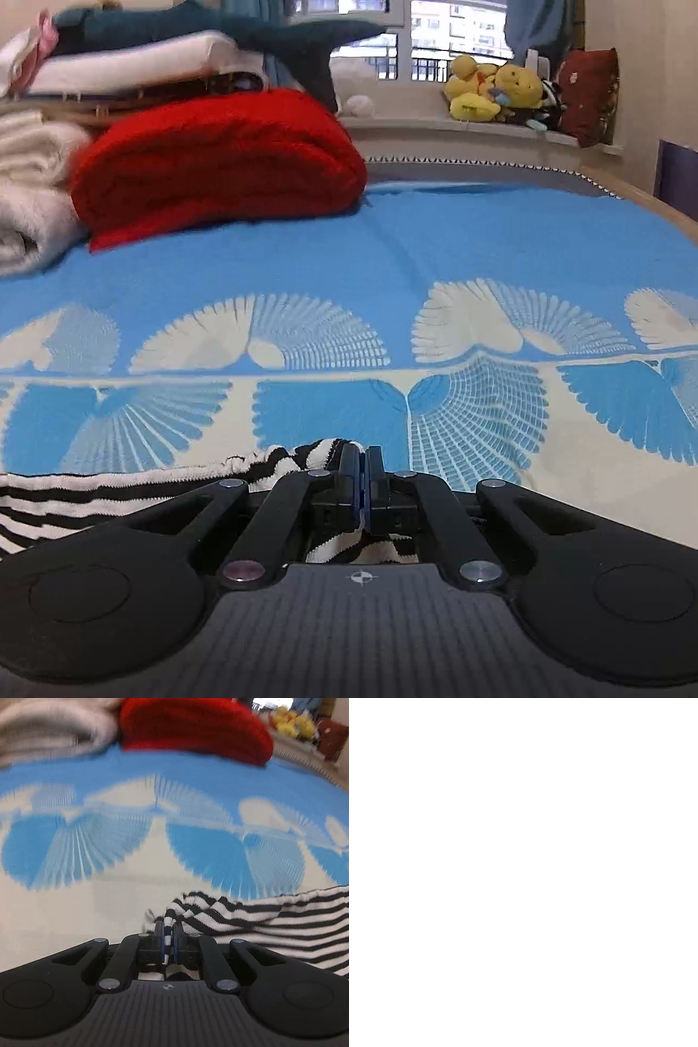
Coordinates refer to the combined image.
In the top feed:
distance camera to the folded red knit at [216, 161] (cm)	61.5
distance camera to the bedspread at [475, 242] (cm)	60.2
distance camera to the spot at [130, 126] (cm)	58.4
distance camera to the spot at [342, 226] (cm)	67.1
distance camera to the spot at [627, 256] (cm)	57.4
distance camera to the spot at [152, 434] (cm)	30.8
